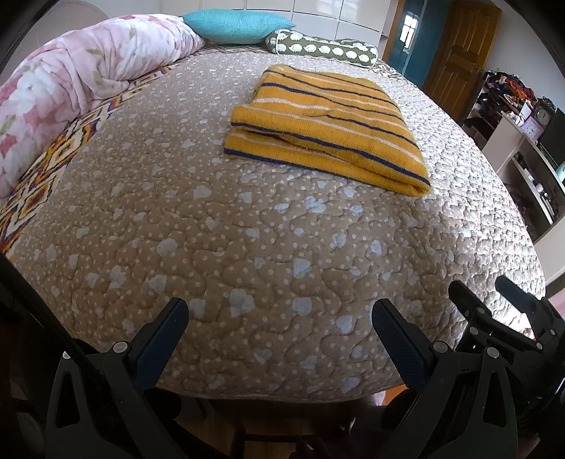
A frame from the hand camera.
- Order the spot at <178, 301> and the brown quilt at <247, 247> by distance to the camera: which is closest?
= spot at <178, 301>
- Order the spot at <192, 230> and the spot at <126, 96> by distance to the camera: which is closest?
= spot at <192, 230>
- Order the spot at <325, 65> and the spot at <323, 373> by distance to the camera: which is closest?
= spot at <323, 373>
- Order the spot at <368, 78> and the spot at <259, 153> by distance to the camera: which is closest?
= spot at <259, 153>
